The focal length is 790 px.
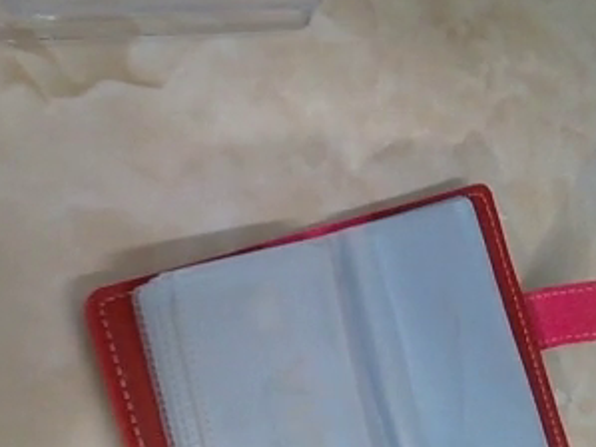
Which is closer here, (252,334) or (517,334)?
(252,334)

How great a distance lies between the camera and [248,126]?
23.2cm

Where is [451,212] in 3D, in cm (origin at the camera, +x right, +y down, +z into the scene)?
(4.9, -0.3, 26.6)

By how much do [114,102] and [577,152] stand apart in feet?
0.689

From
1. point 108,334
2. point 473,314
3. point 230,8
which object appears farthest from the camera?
point 473,314

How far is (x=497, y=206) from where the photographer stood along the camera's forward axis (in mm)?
300

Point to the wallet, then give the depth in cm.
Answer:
(351,432), 21.6 cm

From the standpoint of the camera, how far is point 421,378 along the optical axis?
23.9cm

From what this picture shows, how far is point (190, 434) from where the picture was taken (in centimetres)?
18.4

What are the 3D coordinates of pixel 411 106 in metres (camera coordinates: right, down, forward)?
(0.038, -0.039, 0.281)

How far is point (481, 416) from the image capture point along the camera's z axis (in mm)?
253

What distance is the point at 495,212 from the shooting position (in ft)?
0.927

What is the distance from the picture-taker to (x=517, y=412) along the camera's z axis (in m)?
0.264

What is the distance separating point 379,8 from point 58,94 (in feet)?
0.426

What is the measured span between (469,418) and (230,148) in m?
0.111

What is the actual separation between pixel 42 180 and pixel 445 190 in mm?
148

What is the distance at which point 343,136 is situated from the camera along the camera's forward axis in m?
0.257

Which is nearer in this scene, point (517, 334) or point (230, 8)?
point (230, 8)
